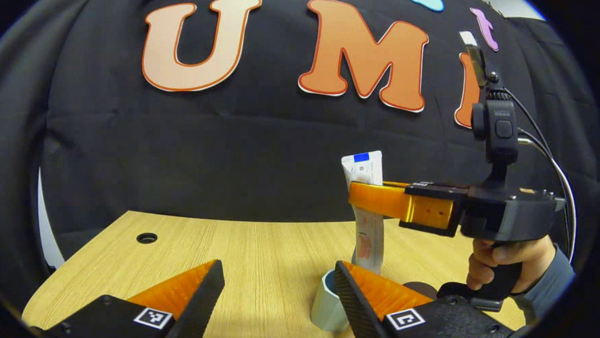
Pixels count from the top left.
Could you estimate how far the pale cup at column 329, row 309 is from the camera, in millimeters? That's 242 mm.
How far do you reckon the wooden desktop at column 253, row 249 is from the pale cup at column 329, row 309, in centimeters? I get 28.2 cm.
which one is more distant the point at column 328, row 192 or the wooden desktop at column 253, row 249 The point at column 328, row 192 is more distant.
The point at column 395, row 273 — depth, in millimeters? Maybe 410 mm.
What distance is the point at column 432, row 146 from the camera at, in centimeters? 62.9 cm from the camera.
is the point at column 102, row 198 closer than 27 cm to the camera No.
